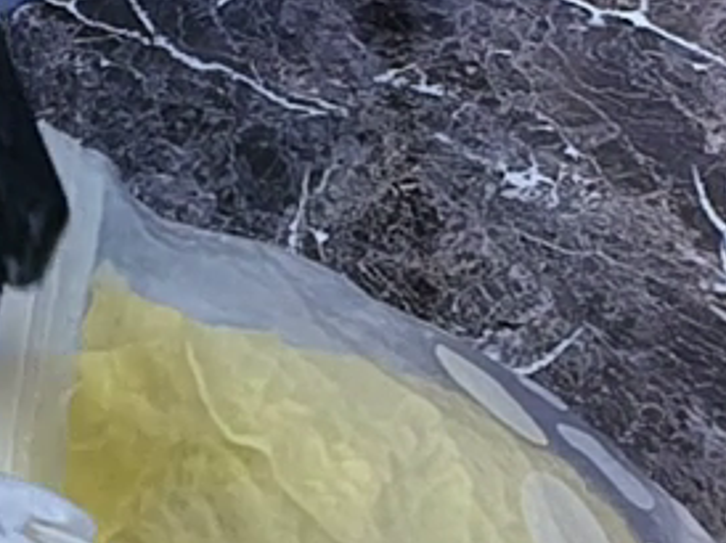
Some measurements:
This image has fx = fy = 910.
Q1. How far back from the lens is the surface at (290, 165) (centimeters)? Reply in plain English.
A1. Measured from the camera, the surface at (290, 165) is 50.0cm away.

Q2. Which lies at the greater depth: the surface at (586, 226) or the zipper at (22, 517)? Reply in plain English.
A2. Comparing the surface at (586, 226) with the zipper at (22, 517), the object at greater depth is the surface at (586, 226).

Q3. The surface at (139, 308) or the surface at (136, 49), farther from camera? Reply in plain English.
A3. Looking at the surface at (139, 308) and the surface at (136, 49), the one further back is the surface at (136, 49).

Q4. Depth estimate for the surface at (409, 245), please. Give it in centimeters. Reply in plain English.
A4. The distance from the camera to the surface at (409, 245) comes out to 46.0cm.

